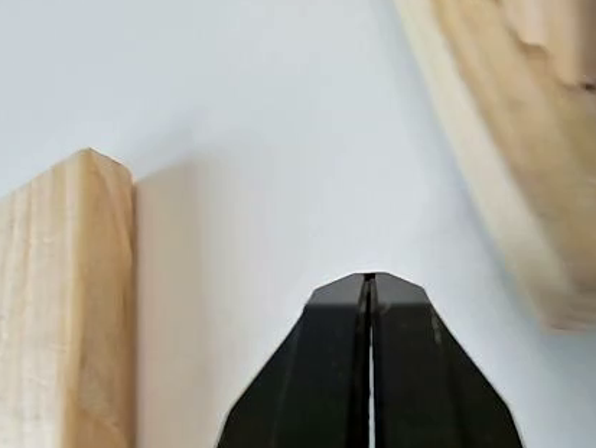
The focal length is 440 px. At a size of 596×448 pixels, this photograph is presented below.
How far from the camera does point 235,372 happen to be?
11.6cm

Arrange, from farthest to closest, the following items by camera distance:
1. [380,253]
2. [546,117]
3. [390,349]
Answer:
[380,253] > [546,117] > [390,349]

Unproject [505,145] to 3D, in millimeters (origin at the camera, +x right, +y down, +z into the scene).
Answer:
(45, -17, 91)

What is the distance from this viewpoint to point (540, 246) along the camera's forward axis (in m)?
0.08

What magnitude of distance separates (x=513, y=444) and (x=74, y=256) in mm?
115

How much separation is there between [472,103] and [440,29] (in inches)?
1.05

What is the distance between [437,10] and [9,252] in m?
0.14

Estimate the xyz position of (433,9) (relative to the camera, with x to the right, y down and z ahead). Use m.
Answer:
(0.037, -0.058, 0.119)

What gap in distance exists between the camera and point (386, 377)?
0.06 meters

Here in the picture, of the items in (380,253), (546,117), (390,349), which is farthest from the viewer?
(380,253)

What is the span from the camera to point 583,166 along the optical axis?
8.2 cm

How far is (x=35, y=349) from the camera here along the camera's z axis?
4.57 inches

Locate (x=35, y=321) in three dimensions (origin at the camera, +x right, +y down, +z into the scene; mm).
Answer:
(-65, 25, 121)

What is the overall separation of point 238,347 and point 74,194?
65mm

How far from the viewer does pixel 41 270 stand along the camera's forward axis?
0.422 ft

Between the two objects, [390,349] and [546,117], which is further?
[546,117]

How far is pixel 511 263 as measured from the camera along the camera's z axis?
9.2cm

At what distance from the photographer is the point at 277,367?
6.5 cm

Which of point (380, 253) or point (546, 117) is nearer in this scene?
point (546, 117)

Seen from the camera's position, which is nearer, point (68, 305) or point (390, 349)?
point (390, 349)

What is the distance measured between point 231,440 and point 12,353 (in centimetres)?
8.6

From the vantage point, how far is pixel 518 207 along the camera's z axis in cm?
8.6

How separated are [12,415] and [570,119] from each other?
5.59 inches
